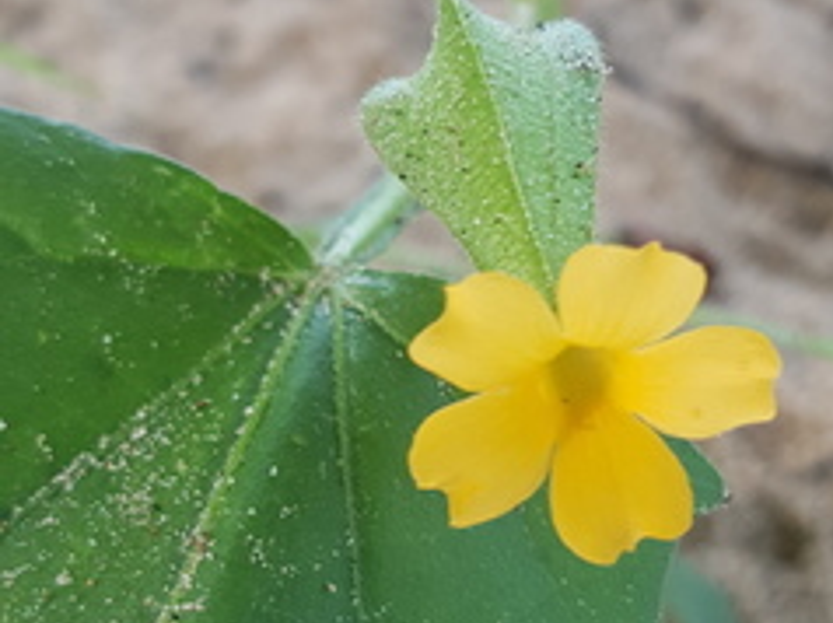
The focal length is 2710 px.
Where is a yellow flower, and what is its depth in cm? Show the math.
Pixel: (586, 397)
Opposite edges: (414, 442), (771, 344)
Size in pixels = sqrt((771 - 414)**2 + (442 - 344)**2) = 370 px
Actual size ~ 2.2 cm
Depth = focal length * actual size / size in pixels = 2710 * 2.2 / 370 = 16.1 cm
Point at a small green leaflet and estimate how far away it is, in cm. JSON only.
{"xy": [498, 134], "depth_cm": 17.2}
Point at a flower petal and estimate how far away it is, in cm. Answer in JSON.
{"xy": [701, 383], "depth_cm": 15.9}
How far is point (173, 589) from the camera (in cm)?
17.2
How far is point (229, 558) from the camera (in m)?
0.173
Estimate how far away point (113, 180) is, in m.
0.181
